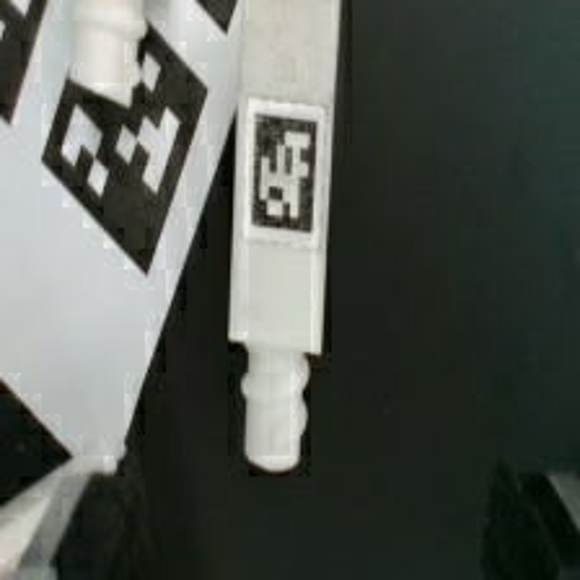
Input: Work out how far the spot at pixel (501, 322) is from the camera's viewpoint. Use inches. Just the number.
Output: 6.3
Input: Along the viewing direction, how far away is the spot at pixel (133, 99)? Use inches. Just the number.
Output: 6.2
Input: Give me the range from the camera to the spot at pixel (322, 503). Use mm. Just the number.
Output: 167
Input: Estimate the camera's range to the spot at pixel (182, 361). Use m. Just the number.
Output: 0.165
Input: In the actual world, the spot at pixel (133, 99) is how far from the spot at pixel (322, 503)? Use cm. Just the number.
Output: 11.7
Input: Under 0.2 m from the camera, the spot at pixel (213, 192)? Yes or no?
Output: yes
